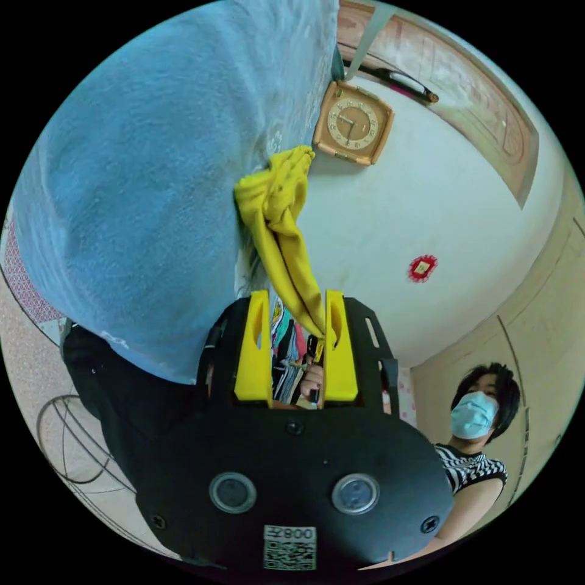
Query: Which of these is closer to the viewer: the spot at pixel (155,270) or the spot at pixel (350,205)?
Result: the spot at pixel (155,270)
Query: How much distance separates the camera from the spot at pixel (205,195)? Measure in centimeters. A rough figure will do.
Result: 10 cm
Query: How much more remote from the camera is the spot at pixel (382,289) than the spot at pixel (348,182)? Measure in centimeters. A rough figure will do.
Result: 86 cm
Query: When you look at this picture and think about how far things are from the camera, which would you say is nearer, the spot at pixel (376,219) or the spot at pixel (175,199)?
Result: the spot at pixel (175,199)
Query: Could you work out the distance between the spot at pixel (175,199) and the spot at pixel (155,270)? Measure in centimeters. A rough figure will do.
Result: 5 cm
